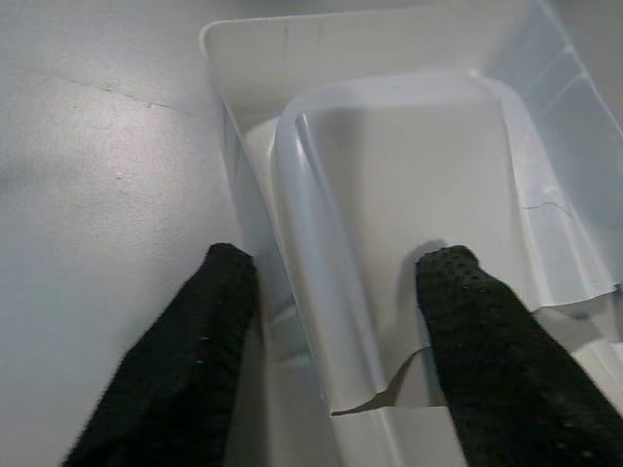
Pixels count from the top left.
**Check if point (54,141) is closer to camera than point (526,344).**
no

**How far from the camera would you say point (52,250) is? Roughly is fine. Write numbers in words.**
nine centimetres

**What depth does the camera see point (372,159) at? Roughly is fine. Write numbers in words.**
eleven centimetres

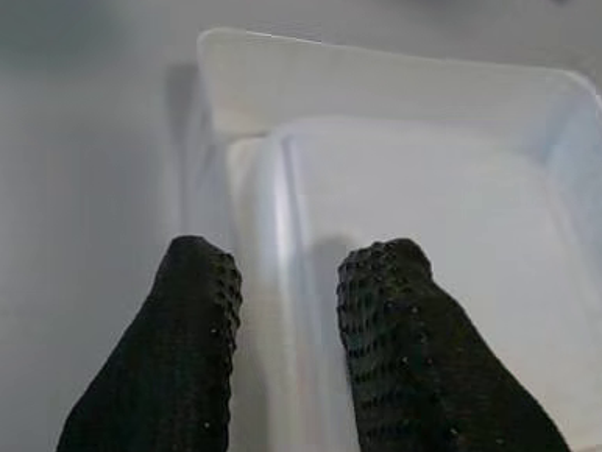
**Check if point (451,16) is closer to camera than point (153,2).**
no

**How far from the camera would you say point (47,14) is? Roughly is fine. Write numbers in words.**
seventeen centimetres

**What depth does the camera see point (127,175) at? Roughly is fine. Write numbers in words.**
fifteen centimetres

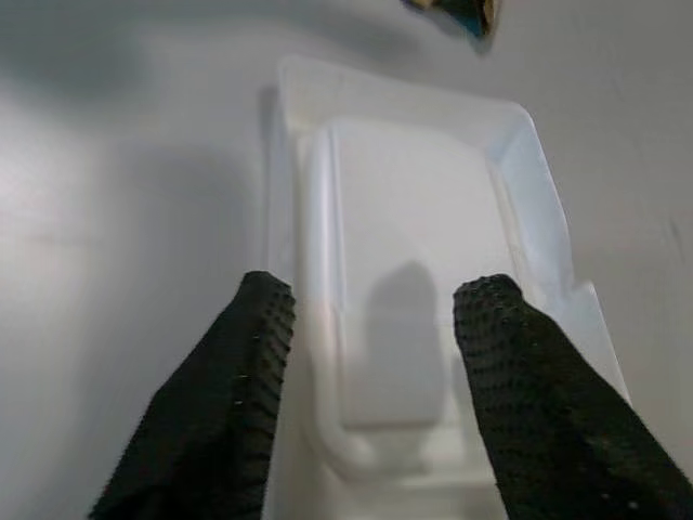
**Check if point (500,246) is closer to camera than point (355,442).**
no

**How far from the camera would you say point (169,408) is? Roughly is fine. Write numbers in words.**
six centimetres

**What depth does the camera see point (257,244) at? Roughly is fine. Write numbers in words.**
fourteen centimetres

